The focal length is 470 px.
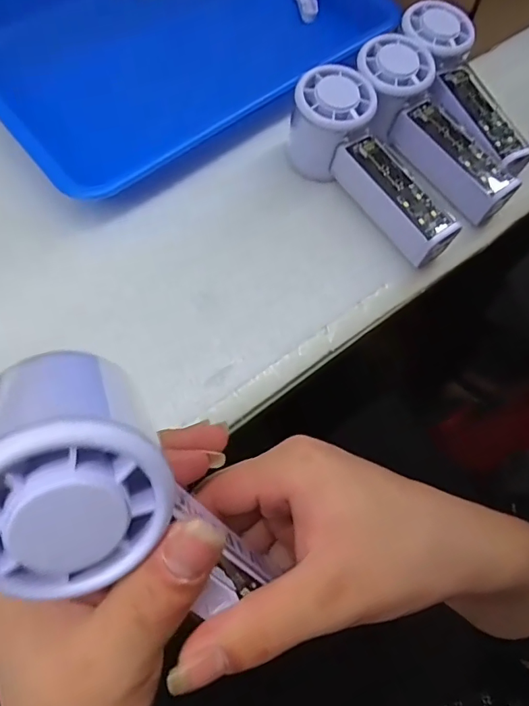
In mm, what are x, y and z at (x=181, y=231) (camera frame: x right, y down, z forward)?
(-62, -90, 351)

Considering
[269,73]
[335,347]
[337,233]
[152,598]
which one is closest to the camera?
[152,598]

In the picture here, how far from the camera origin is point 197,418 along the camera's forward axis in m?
0.29

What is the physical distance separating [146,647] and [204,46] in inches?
19.80

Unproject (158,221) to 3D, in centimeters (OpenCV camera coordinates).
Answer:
(-7.8, -9.7, 35.0)

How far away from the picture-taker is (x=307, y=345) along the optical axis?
0.32 metres

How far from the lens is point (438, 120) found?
1.152ft

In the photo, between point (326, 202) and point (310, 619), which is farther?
point (326, 202)

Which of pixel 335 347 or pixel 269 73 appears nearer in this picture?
pixel 335 347

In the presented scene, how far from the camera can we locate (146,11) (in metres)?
0.46

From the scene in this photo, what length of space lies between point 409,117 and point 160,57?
10.41 inches

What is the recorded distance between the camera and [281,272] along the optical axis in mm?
345

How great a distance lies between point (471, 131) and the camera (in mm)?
356

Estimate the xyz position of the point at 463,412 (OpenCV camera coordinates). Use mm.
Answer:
(388, 117, 926)

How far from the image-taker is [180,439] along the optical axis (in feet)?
0.65

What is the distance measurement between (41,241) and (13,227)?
2.6cm

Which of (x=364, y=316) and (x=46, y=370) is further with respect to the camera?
(x=364, y=316)

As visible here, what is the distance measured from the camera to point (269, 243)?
35.6 cm

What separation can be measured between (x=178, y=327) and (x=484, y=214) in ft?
0.78

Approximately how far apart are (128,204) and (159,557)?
0.28 metres

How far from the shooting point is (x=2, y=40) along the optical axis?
0.43 metres

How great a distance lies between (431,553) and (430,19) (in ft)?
1.28

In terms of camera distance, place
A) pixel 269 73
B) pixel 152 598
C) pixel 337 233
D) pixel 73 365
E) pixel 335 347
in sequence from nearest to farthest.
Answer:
pixel 152 598 < pixel 73 365 < pixel 335 347 < pixel 337 233 < pixel 269 73
